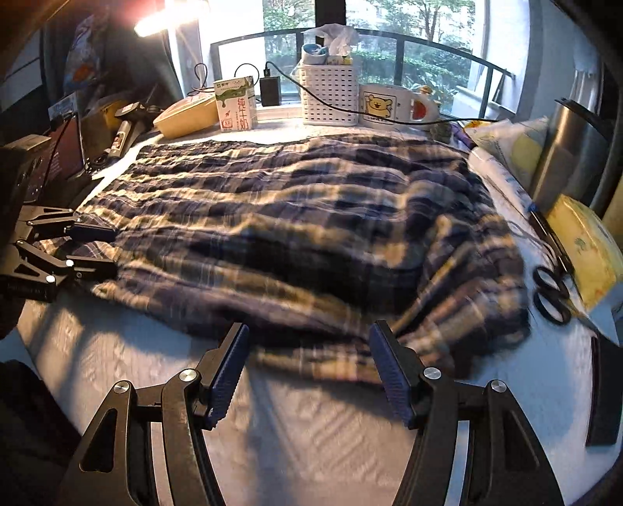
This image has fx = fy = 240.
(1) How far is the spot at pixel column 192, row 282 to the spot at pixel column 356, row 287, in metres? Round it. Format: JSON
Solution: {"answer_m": 0.10}
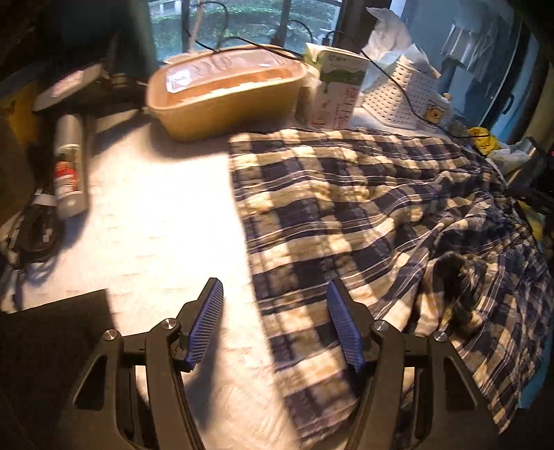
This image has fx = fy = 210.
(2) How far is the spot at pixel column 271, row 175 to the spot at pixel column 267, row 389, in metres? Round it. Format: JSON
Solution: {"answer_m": 0.15}
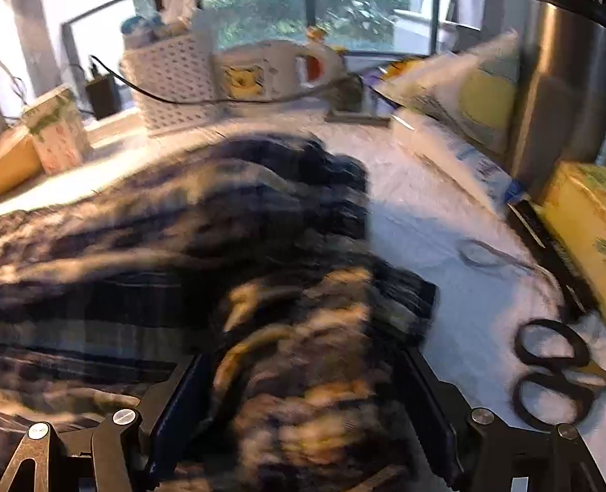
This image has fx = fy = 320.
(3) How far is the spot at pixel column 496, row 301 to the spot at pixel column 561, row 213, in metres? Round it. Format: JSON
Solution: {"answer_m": 0.08}
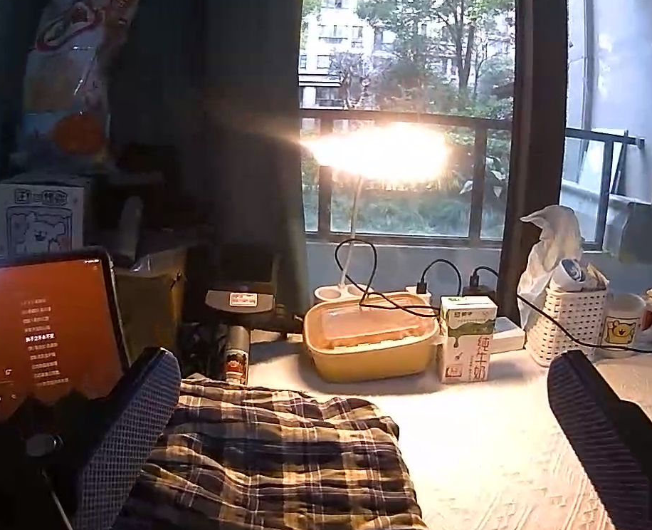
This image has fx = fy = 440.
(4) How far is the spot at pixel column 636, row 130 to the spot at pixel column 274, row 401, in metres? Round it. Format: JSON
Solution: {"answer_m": 2.46}
